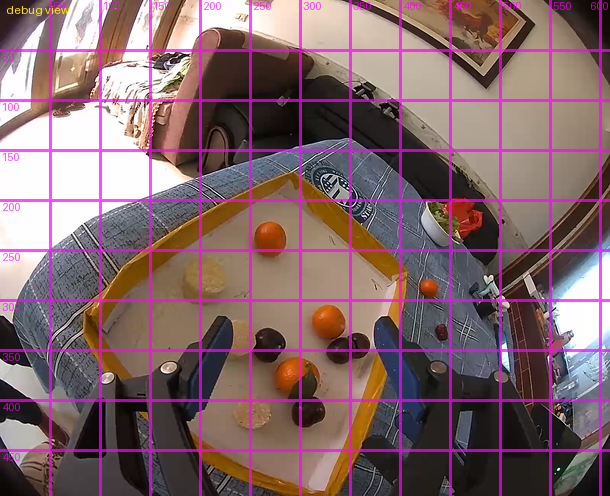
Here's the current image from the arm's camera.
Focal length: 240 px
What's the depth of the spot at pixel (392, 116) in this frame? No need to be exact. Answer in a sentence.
The camera sees the spot at pixel (392, 116) at a depth of 137 centimeters.
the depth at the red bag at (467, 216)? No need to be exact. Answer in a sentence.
Relative to the camera, the red bag at (467, 216) sits at a depth of 99 centimeters.
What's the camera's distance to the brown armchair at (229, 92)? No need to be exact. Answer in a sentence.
The picture puts the brown armchair at (229, 92) at a depth of 105 centimeters.
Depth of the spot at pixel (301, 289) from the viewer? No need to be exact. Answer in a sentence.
The spot at pixel (301, 289) is at a depth of 26 centimeters.
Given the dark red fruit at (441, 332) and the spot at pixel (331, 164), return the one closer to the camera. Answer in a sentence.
Measured from the camera, the closer of the dark red fruit at (441, 332) and the spot at pixel (331, 164) is the dark red fruit at (441, 332).
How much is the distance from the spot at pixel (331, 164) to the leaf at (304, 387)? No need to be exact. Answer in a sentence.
The 3D distance between the spot at pixel (331, 164) and the leaf at (304, 387) comes to 45 centimeters.
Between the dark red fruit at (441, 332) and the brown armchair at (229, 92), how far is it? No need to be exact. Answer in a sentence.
The distance separating the brown armchair at (229, 92) and the dark red fruit at (441, 332) is roughly 145 centimeters.
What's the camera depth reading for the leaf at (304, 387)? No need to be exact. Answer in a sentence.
Relative to the camera, the leaf at (304, 387) sits at a depth of 16 centimeters.
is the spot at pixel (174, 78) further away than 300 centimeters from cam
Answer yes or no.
no
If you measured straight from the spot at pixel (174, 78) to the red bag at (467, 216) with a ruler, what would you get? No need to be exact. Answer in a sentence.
The distance of the spot at pixel (174, 78) from the red bag at (467, 216) is about 204 centimeters.
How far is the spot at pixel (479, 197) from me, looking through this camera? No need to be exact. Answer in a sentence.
From the look of it, the spot at pixel (479, 197) is 132 centimeters from the camera.
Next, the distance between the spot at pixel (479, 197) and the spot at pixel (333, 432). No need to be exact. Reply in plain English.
Straight-line distance, the spot at pixel (479, 197) to the spot at pixel (333, 432): 180 centimeters.
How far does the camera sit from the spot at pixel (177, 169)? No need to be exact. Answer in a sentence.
The spot at pixel (177, 169) has a depth from the camera of 129 centimeters.
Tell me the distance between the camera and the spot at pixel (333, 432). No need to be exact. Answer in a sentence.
The spot at pixel (333, 432) appears at a camera distance of 18 centimeters.
